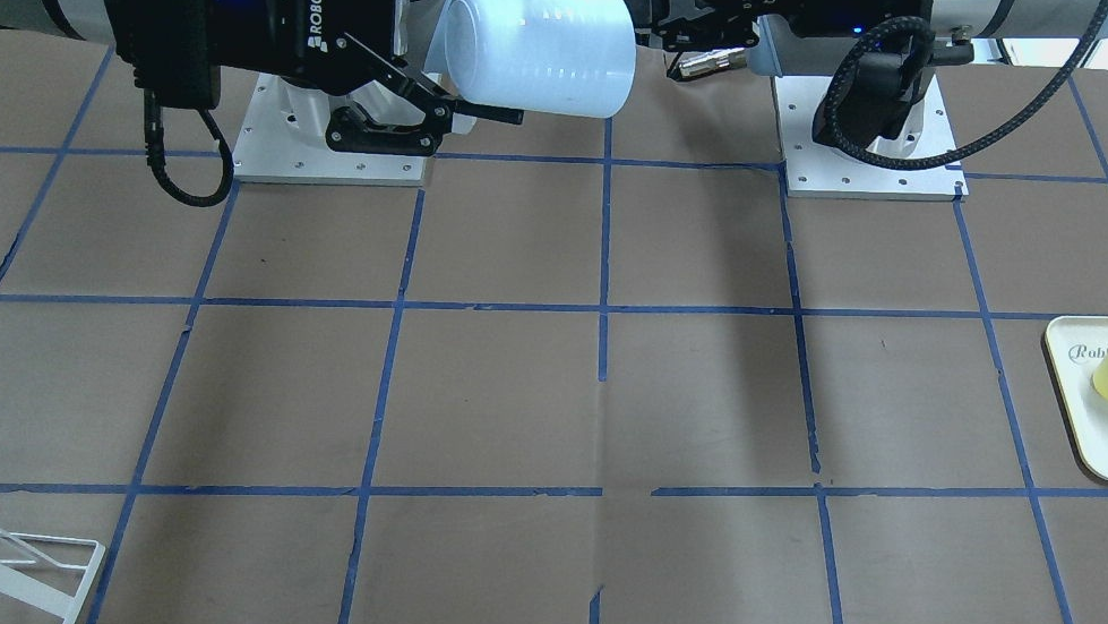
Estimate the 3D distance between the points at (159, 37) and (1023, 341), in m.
0.925
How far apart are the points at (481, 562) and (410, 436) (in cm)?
16.8
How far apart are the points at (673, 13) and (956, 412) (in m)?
0.629
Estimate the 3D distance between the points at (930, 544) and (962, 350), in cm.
25.6
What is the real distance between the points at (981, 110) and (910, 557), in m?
0.716
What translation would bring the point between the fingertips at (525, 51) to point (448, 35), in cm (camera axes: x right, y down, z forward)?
-4.1, -0.6, -0.7
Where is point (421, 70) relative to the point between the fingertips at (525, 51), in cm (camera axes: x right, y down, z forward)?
-5.7, 1.1, -0.1
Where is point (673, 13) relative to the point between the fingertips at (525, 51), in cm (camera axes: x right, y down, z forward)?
8.2, -2.9, 1.8
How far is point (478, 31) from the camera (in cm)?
40.1
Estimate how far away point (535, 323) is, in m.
0.955
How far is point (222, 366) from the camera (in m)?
0.906
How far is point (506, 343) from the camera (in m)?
0.939
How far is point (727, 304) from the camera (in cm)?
98.3
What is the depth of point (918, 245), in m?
1.040
